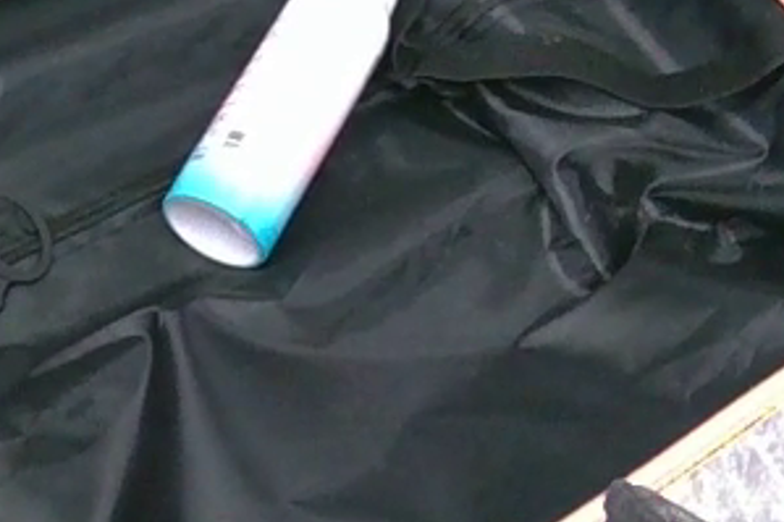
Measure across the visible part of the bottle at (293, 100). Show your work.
Actual size ~ 4.3 cm
Opposite edges: (244, 73), (340, 127)
Size in pixels = sqrt((340 - 244)**2 + (127 - 73)**2) = 110 px
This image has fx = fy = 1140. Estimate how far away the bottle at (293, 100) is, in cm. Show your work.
Distance from the camera = focal length * actual size / size in pixels = 1140 * 4.3 / 110 = 44.6 cm
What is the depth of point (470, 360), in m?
0.437
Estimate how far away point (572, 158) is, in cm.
46.0
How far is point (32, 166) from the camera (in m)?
0.441
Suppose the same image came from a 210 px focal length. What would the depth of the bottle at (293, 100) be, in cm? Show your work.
Distance from the camera = focal length * actual size / size in pixels = 210 * 4.3 / 110 = 8.2 cm
